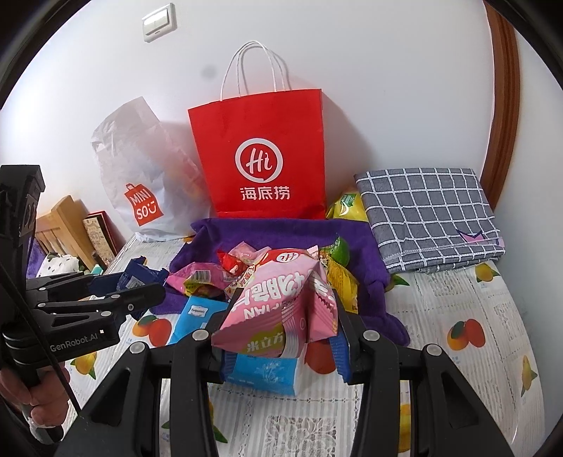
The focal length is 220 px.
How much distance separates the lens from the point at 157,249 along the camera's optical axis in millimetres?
444

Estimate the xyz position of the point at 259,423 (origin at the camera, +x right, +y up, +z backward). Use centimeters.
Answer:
(-3.0, -21.0, -17.8)

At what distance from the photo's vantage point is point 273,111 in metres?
0.298

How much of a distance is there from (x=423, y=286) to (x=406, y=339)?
115mm

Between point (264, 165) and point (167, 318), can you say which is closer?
point (167, 318)

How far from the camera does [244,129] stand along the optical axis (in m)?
0.320

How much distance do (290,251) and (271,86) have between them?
15.47 inches

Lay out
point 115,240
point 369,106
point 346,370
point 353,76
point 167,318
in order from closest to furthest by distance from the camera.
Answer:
point 346,370 → point 167,318 → point 353,76 → point 369,106 → point 115,240

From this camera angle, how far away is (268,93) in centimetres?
27.9

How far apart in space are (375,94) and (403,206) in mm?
237

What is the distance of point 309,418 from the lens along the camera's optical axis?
18.1 cm

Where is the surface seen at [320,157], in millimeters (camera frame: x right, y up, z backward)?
(57, 137, -343)

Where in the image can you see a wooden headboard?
[60, 225]

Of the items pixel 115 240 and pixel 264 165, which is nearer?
pixel 264 165

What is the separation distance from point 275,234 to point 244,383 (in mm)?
286

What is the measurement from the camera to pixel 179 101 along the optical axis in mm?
372

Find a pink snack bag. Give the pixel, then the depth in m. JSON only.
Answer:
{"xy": [282, 302], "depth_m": 0.083}

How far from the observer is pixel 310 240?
41.4 cm

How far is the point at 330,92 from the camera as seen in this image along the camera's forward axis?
35.2 centimetres
